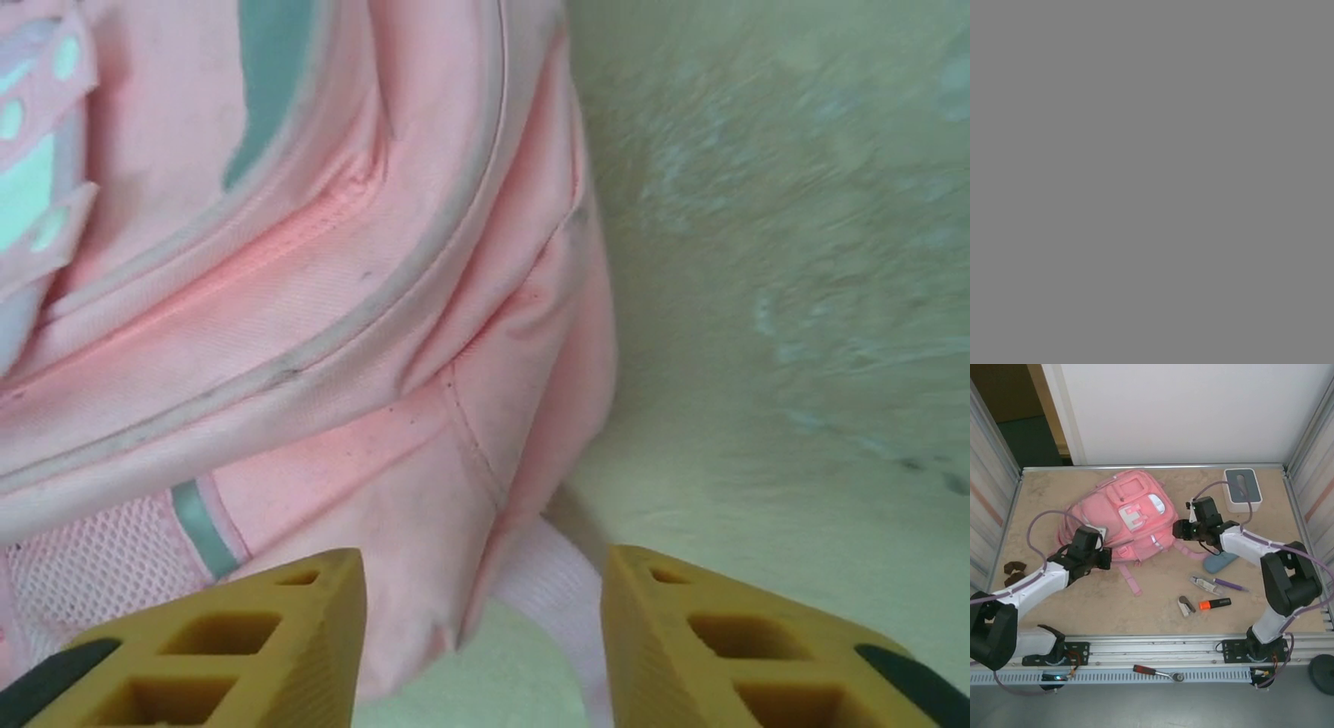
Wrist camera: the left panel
Measured from the camera, the pale strap at x=554, y=600 is 17 centimetres away.
Looking through the camera, the surface at x=578, y=79 is about 20 centimetres away.
Looking through the camera, the surface at x=312, y=385 is about 12 centimetres away.
distance from the pale strap at x=554, y=600 to the surface at x=814, y=366 is roughly 9 centimetres
The z-distance from the camera to the surface at x=631, y=634 is 8 centimetres.
